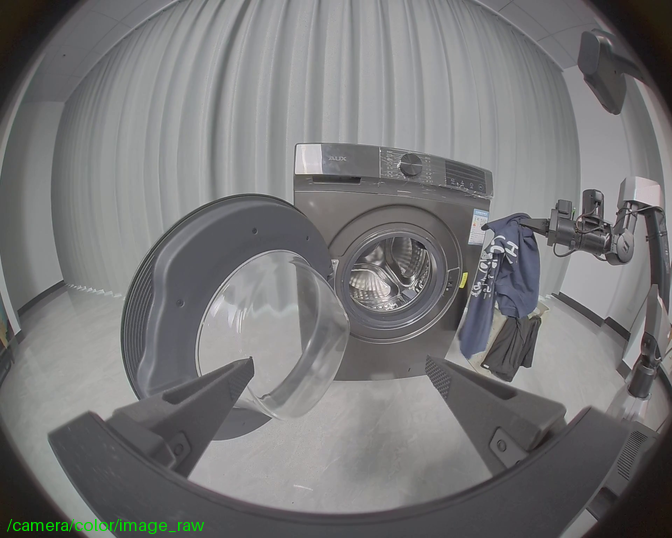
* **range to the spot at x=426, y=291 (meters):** 0.584
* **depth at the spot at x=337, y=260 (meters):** 0.507
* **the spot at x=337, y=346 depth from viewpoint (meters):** 0.375
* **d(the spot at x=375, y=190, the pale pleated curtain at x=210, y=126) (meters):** 1.011
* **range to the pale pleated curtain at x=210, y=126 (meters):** 0.703
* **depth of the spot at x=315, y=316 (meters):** 0.402
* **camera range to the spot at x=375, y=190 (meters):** 0.430
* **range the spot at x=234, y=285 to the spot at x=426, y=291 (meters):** 0.578
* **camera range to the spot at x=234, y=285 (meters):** 0.216
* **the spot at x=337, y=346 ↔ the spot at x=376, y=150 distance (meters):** 0.476
